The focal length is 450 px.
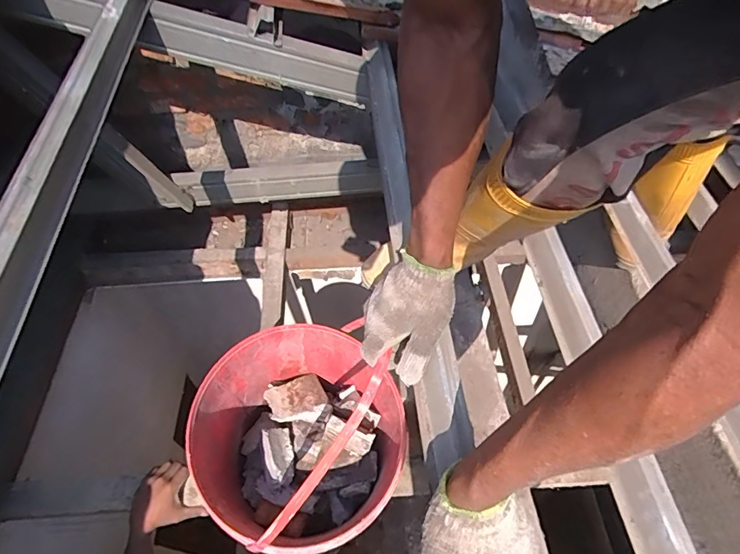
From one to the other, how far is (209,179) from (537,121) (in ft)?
2.930

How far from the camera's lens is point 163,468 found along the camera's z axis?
0.915 metres

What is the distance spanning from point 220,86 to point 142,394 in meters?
1.095

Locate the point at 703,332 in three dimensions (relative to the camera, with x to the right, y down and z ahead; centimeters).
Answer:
(15.2, 2.5, 21.4)

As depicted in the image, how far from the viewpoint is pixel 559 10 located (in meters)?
1.215

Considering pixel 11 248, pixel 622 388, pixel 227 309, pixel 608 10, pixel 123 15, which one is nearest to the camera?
pixel 622 388

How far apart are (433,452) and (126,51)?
747 mm

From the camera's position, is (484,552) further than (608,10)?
No

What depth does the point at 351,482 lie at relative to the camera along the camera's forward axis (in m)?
0.774

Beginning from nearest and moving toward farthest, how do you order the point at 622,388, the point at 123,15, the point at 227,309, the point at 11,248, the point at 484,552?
the point at 622,388, the point at 484,552, the point at 11,248, the point at 123,15, the point at 227,309

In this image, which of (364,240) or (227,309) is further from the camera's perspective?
(227,309)

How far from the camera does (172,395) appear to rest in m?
1.735

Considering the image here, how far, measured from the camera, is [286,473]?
73.7 cm

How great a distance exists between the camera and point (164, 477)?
2.970 feet

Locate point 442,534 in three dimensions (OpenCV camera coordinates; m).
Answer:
(0.060, 0.215, 0.381)

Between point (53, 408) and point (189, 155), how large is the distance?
82.1 cm

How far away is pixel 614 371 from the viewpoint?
0.255 metres

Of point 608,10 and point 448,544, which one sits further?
point 608,10

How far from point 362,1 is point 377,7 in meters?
0.038

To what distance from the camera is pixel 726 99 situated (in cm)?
32.1

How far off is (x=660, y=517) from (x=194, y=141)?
51.67 inches

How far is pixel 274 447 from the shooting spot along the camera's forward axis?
741 mm

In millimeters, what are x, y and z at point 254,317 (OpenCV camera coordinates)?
(-513, 180, 1980)
